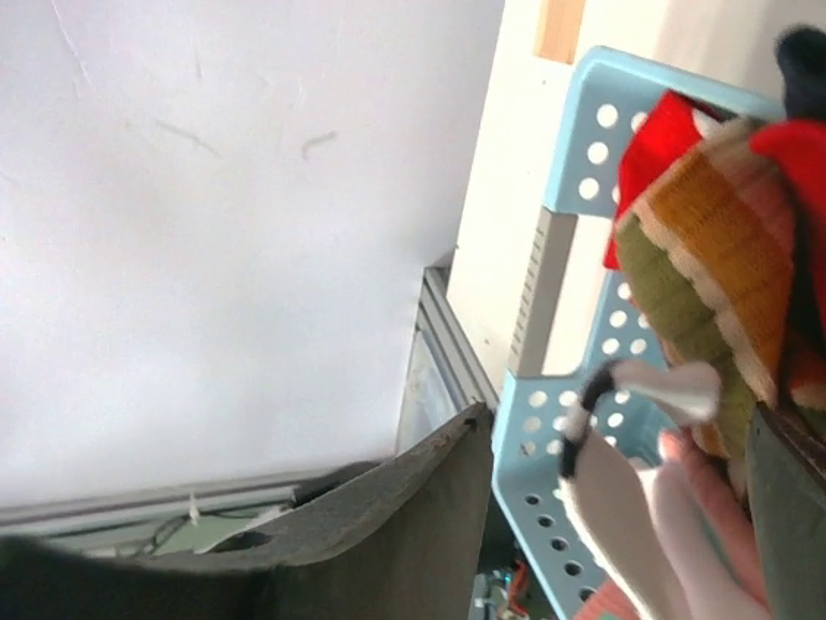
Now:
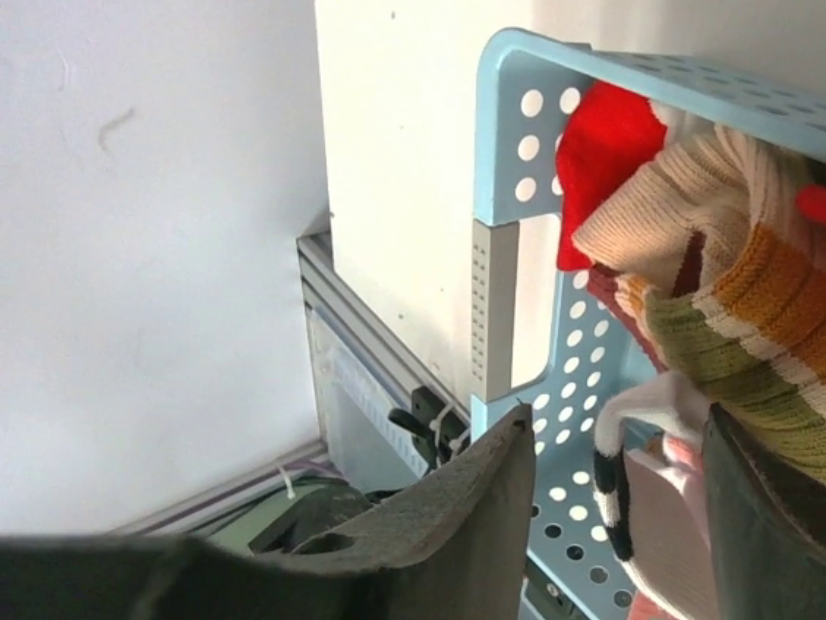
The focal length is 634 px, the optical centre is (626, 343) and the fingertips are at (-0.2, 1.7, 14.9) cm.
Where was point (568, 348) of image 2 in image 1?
[603, 354]
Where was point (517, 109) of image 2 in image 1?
[593, 116]
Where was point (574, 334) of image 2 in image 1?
[611, 342]
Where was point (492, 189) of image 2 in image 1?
[560, 180]
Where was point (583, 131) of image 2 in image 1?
[643, 143]
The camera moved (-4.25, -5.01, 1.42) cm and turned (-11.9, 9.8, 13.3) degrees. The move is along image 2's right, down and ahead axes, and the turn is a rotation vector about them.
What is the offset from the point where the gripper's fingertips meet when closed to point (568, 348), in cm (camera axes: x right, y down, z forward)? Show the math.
In image 1: (603, 354)
Lens distortion: small
Without the rotation = (603, 354) rotated by (11.9, -9.8, -13.3) degrees = (480, 239)
Disparity in y = 239 - 348 = -109 px
Pixels from centre = 239 - 343 = -104 px
Depth = (focal length · move down - pixels from centre · move ahead) / disparity = (634 · (-5.01) - (-104) · 1.42) / (-109) = (-3176.34 - (-147.68)) / (-109) = -3028.66 / (-109) = 27.8 cm
Right of the camera = (x - centre x) · depth / focal length = (568 - 626) · 27.8 / 634 = -2.5 cm
Down from the camera = (y - centre y) · depth / focal length = (348 - 343) · 27.8 / 634 = 0.2 cm
Offset = (right, down, depth) - fingertips = (-2.5, 0.2, 27.8) - (-0.2, 1.7, 14.9) = (-2.3, -1.5, 12.9) cm
Between the fingers? no
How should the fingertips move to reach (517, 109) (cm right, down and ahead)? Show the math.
In image 1: (593, 116)
Lens distortion: small
Without the rotation = (593, 116) rotated by (11.9, -9.8, -13.3) degrees = (397, -27)
Disparity in y = -27 - 109 = -136 px
Pixels from centre = -27 - 343 = -370 px
Depth = (focal length · move down - pixels from centre · move ahead) / disparity = (634 · (-5.01) - (-370) · 1.42) / (-136) = (-3176.34 - (-525.4)) / (-136) = -2650.94 / (-136) = 19.5 cm
Right of the camera = (x - centre x) · depth / focal length = (517 - 626) · 19.5 / 634 = -3.4 cm
Down from the camera = (y - centre y) · depth / focal length = (109 - 343) · 19.5 / 634 = -7.2 cm
Offset = (right, down, depth) - fingertips = (-3.4, -7.2, 19.5) - (-0.2, 1.7, 14.9) = (-3.2, -8.9, 4.6) cm
Between the fingers? no
